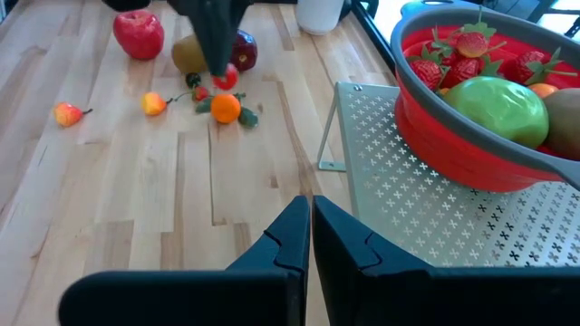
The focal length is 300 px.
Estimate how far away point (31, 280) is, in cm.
28.9
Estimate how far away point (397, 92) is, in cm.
32.0
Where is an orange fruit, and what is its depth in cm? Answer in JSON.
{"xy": [227, 107], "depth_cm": 42.6}
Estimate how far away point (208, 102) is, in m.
0.46
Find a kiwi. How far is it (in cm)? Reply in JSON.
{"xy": [563, 102], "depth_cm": 21.9}
